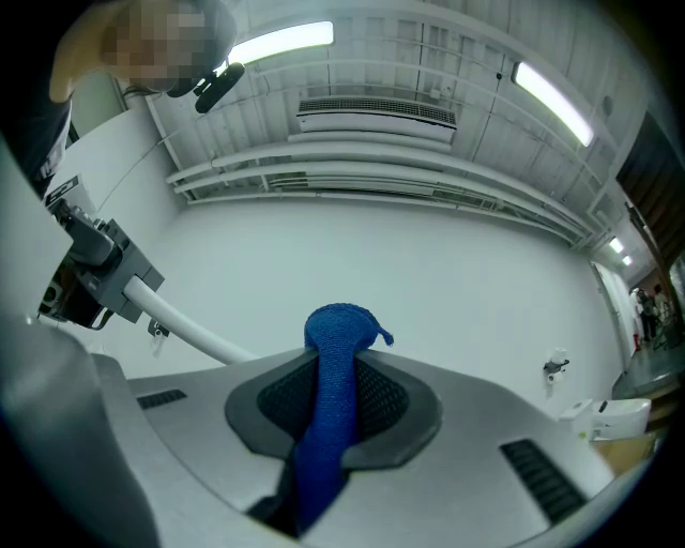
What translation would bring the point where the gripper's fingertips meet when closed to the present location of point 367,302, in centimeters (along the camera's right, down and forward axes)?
(17.1, 14.3, 83.5)

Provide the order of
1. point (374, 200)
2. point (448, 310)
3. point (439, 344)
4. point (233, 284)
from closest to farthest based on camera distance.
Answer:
point (439, 344) < point (448, 310) < point (233, 284) < point (374, 200)

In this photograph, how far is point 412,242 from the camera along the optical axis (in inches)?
47.59

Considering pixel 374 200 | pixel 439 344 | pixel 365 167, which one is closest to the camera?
pixel 439 344

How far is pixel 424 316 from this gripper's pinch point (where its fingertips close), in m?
0.950

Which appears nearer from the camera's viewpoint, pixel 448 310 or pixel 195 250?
pixel 448 310

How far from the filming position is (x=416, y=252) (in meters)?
1.152

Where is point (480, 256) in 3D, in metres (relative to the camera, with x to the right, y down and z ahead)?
(1.186, -0.111, 1.115)

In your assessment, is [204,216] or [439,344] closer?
[439,344]

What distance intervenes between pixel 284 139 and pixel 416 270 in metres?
1.798

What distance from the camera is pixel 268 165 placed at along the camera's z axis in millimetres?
1342

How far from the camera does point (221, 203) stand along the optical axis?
1.691 meters

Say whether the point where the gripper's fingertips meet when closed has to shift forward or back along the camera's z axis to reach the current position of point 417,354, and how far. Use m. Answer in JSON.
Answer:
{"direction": "forward", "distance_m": 0.650}

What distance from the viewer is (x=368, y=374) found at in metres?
0.076

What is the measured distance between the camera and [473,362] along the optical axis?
2.275ft

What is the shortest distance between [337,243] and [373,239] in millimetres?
279

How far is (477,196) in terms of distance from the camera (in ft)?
4.214

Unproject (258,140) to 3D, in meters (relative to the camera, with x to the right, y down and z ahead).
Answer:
(-0.886, -1.401, 1.367)

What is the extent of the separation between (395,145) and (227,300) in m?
1.739

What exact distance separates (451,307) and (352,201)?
49.53 inches

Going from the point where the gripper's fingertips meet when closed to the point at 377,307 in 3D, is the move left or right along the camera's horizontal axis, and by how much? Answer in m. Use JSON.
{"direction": "right", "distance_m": 0.226}

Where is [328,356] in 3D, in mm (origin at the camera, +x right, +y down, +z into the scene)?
(-7, 52, 88)

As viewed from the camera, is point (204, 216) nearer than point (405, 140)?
No

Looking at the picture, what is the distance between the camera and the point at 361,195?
4.702 ft

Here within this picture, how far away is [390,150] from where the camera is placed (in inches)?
42.24

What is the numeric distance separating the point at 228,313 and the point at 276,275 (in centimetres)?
40.8

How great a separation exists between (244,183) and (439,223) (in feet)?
7.834
